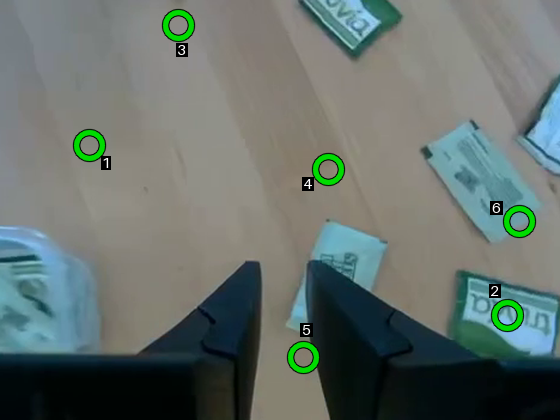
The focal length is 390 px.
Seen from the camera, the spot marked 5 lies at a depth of 197 millimeters.
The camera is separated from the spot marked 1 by 210 millimeters.
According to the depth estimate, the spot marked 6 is 213 millimeters from the camera.
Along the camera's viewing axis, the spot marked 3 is 224 millimeters out.
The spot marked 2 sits 203 millimeters from the camera.
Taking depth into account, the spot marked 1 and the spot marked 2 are 240 millimeters apart.
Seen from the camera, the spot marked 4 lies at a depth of 214 millimeters.
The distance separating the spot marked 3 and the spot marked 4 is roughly 122 millimeters.
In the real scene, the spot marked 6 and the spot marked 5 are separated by 134 millimeters, point to point.
